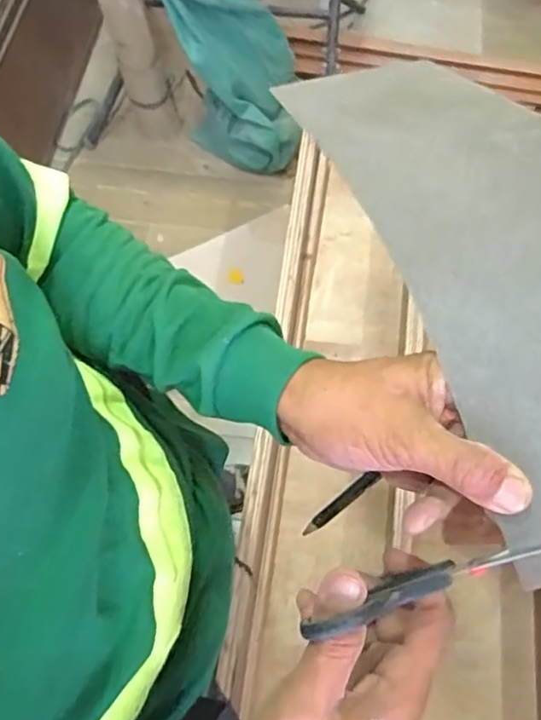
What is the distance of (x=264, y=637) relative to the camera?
1.099 m

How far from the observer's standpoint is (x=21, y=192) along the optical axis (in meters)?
0.373

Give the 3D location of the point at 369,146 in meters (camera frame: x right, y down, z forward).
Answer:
(0.083, -0.169, 0.480)

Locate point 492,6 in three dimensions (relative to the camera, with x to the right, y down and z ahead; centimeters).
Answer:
(77.7, -121.3, 204.5)

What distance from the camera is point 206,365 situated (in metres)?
0.354

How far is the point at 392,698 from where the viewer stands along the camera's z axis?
0.283 metres

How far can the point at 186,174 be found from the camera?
182.3 centimetres

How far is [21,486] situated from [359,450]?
16.0 centimetres

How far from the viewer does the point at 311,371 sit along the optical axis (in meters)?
0.335

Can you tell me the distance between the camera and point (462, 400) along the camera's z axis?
1.025 ft

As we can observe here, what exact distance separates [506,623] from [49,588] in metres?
0.997

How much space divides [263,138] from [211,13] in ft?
1.105

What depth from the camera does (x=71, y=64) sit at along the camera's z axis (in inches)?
75.56

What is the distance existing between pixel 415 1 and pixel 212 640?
2330mm

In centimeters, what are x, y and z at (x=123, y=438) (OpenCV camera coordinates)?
(-8.6, 4.8, 36.9)

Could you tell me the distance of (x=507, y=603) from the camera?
1.042 m

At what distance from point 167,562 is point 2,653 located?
117 millimetres

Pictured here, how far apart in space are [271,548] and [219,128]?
1199 mm
